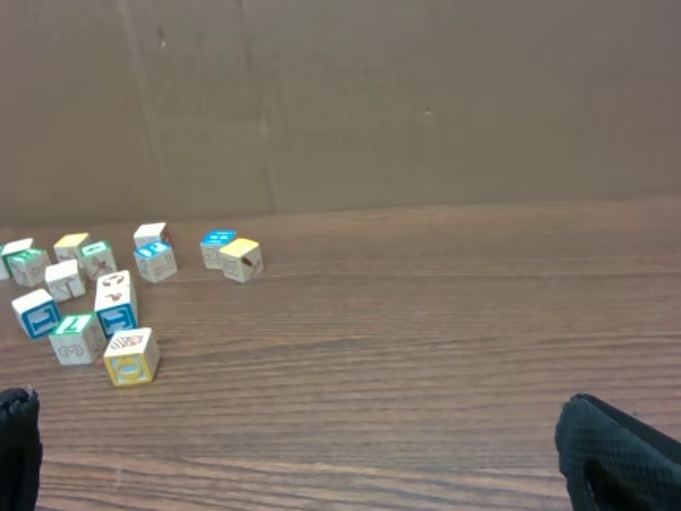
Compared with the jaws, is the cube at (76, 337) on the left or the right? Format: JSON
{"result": "left"}

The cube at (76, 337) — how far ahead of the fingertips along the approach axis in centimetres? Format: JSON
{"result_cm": 26.4}

